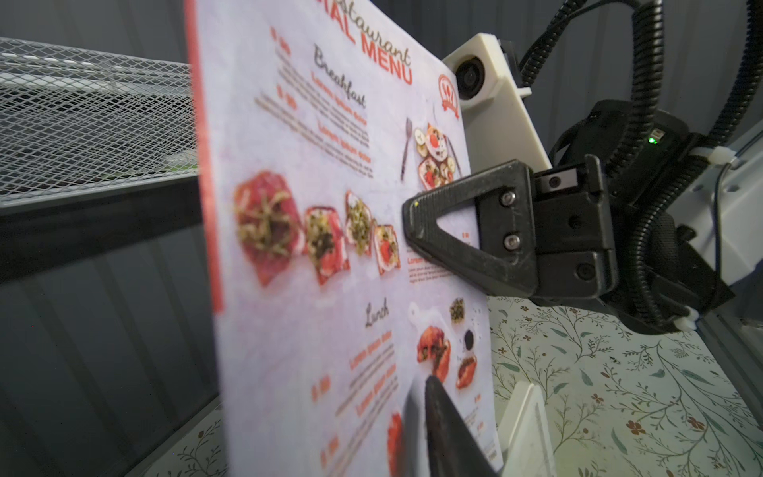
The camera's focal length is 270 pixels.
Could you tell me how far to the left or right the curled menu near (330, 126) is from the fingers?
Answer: left 1.5 cm
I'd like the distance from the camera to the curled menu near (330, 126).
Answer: 7.8 cm
